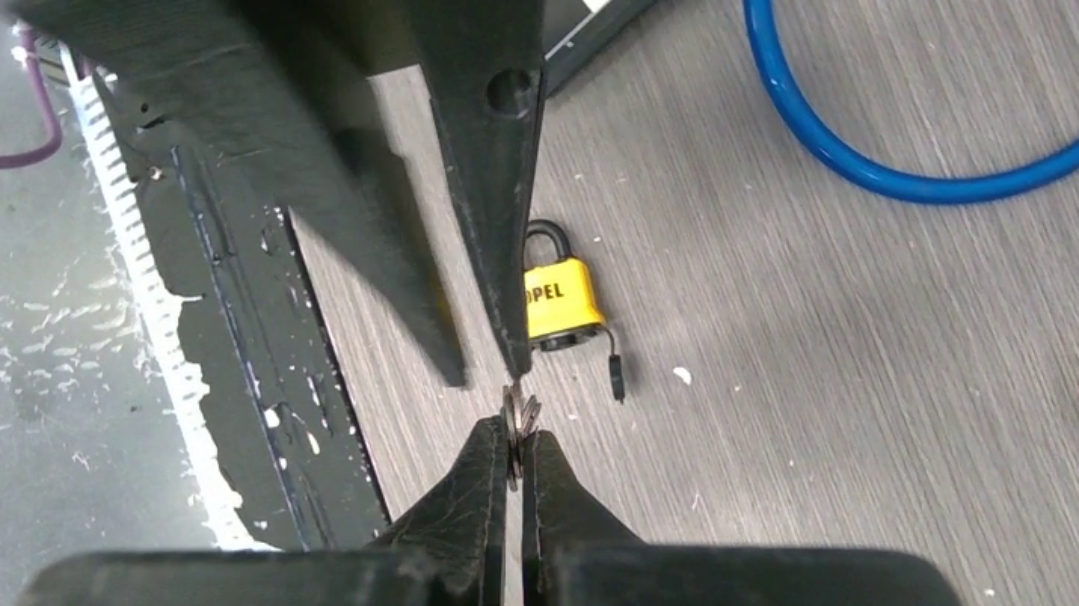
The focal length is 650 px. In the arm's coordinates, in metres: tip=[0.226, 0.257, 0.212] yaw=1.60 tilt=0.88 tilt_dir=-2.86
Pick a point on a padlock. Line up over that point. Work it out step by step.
Padlock: at (566, 317)
Going straight down, the gripper lands at: (637, 381)
Gap right in the image ≈ -0.031 m
Gap up in the image ≈ 0.032 m
Image right, in the arm's axes = (cos(yaw), sin(yaw)) = (cos(1.60), sin(1.60)) = (-0.029, 1.000)
Image up, in the arm's axes = (-sin(yaw), cos(yaw)) = (-1.000, -0.029)
Move = gap right × image right + gap up × image up = -0.031 × (-0.029, 1.000) + 0.032 × (-1.000, -0.029) = (-0.031, -0.032) m
Target = tip + move = (0.226, 0.257) + (-0.031, -0.032) = (0.195, 0.225) m
Distance to move = √((-0.031)² + (-0.032)²) = 0.045 m
Lined up before the move (within 0.02 m)? 0.045 ≥ 0.02, so no
